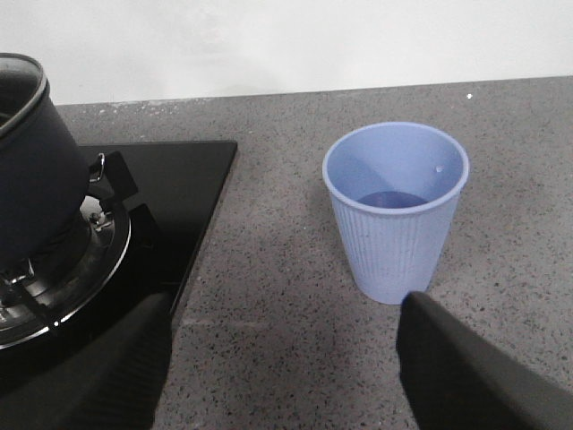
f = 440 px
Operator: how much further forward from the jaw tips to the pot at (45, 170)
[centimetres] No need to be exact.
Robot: 19cm
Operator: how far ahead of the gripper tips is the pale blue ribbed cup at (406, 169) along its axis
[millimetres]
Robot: 187mm
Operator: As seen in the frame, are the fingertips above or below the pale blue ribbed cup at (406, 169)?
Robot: below
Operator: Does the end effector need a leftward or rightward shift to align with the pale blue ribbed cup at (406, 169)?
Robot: right
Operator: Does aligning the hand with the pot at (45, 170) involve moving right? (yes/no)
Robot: no
